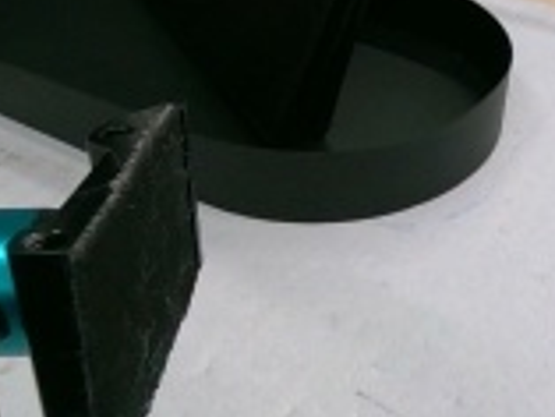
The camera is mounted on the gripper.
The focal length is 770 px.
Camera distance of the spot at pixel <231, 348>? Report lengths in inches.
8.8 in.
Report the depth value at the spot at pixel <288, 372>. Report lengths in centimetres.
21.6 cm.
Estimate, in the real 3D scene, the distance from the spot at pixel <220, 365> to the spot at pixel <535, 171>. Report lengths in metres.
0.141 m.
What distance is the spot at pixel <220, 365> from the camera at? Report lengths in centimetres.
22.0 cm.
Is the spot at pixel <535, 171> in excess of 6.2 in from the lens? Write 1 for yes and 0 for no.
1
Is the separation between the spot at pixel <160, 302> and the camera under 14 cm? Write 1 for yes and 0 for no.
1
